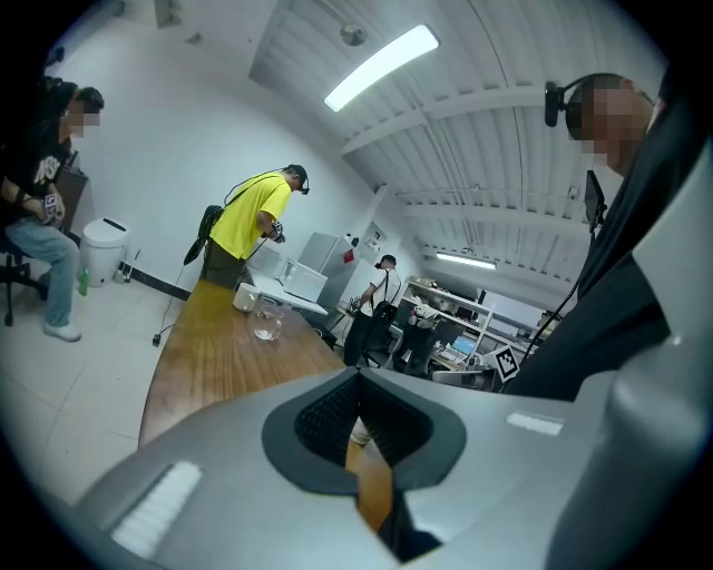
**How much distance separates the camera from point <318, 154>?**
About 1925 millimeters

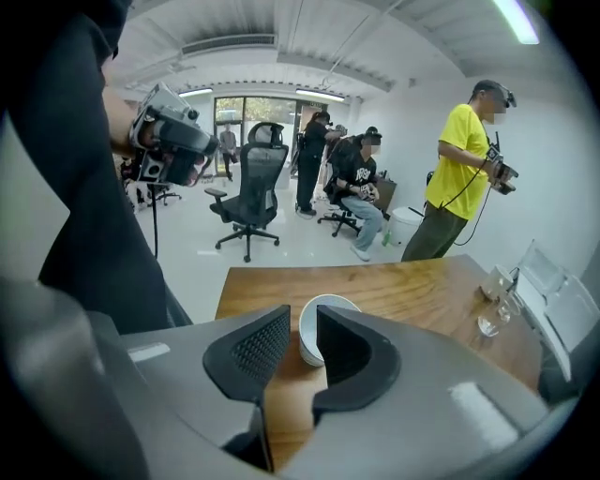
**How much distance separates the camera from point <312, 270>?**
About 308 millimeters

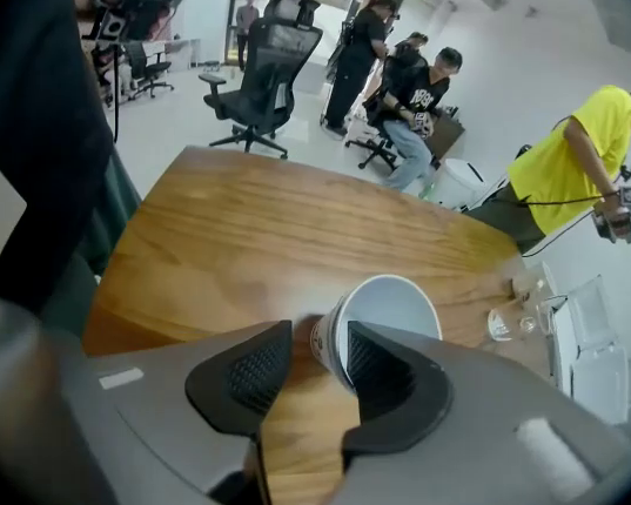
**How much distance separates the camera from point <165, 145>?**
About 1130 millimeters

